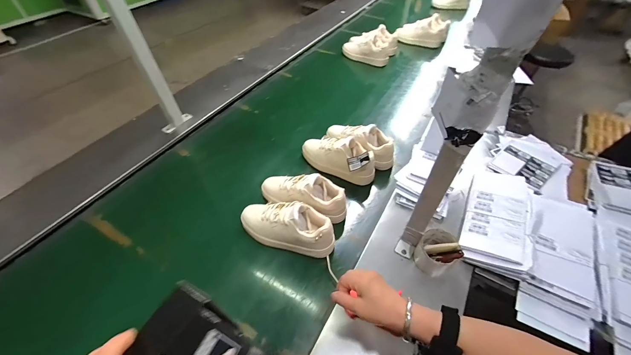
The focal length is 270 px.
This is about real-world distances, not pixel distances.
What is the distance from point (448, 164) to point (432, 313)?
9.04 inches

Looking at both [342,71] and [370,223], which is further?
[342,71]

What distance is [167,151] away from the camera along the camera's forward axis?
0.93 m

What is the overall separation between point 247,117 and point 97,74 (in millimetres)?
1934

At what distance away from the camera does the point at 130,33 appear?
0.74m

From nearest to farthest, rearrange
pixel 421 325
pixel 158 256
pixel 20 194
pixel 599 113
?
1. pixel 421 325
2. pixel 158 256
3. pixel 20 194
4. pixel 599 113

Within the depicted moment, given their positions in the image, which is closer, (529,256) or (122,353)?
(122,353)

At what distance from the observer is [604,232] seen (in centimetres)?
64.0

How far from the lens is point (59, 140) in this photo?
209.0cm

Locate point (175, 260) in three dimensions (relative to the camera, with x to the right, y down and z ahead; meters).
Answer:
(-0.352, 0.209, 0.677)

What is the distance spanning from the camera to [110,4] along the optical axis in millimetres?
684

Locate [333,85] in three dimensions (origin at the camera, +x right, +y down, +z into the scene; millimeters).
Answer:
(83, -427, 1252)

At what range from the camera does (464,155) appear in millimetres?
416

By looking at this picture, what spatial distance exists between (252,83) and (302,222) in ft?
2.64

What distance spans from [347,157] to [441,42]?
100.5 centimetres

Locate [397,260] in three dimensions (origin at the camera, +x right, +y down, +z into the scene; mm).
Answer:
(196, 200, 643)

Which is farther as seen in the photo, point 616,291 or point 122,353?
point 616,291

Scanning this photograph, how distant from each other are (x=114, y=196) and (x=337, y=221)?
68.2cm

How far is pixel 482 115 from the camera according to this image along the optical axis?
0.36 metres

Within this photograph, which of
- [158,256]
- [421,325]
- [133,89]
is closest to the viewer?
[421,325]

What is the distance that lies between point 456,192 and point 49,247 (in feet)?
3.64

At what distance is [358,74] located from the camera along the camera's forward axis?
50.67 inches

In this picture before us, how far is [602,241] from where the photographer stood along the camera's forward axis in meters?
0.62
